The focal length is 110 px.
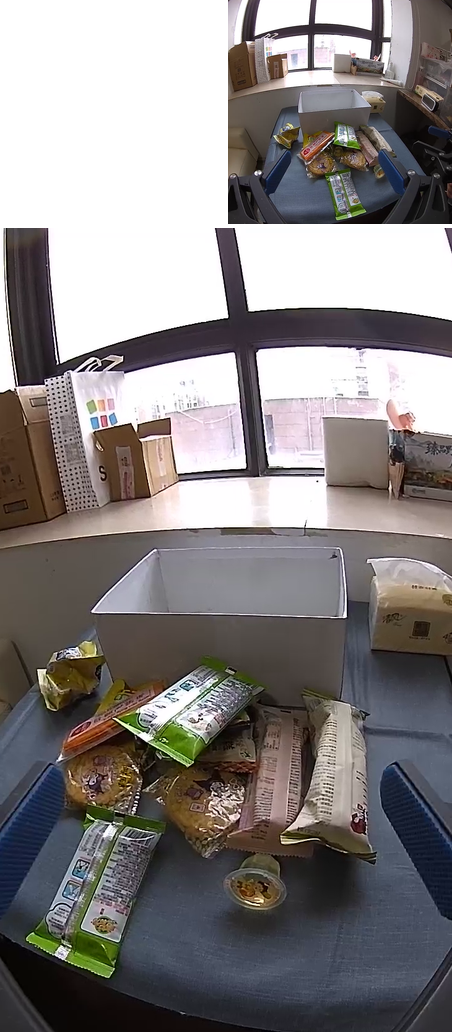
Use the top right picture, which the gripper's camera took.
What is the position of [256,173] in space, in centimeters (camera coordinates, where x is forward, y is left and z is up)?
(5.5, 6.8, -4.9)

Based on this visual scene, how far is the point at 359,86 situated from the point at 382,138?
0.402m

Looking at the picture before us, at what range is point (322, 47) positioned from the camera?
966mm

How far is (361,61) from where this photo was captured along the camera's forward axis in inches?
34.07

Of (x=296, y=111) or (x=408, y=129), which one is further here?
(x=408, y=129)

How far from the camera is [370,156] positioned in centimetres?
31.7

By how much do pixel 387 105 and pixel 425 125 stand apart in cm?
83.9

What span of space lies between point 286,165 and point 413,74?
96.1 centimetres

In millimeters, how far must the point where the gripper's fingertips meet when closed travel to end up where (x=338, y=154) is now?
227

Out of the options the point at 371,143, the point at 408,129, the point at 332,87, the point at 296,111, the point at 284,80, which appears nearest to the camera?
the point at 371,143

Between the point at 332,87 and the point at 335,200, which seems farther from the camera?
the point at 332,87

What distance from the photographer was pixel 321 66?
108.4 cm

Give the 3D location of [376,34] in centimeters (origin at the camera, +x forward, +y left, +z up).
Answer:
(93.5, -42.9, 90.0)

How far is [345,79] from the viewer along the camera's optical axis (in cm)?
74.9

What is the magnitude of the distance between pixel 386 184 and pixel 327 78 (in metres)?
0.700

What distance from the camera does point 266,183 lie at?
0.052 meters

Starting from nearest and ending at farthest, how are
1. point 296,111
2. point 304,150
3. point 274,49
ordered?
point 304,150
point 296,111
point 274,49

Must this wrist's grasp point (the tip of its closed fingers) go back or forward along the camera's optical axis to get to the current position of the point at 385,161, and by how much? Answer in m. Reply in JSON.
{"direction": "back", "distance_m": 0.035}

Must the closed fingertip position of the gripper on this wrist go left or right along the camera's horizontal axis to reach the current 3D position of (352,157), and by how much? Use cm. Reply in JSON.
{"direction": "right", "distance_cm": 4.6}

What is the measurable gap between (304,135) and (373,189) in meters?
0.319

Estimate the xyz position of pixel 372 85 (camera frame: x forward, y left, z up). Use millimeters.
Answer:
(679, -221, 182)

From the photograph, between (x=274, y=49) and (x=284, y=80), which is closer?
(x=284, y=80)

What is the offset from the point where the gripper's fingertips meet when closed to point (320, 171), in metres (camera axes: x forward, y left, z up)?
(0.147, 0.051, -0.132)

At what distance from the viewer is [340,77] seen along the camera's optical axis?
2.535 ft

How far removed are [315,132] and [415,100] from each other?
668mm

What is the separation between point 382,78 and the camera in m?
0.962

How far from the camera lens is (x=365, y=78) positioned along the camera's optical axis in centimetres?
83.0
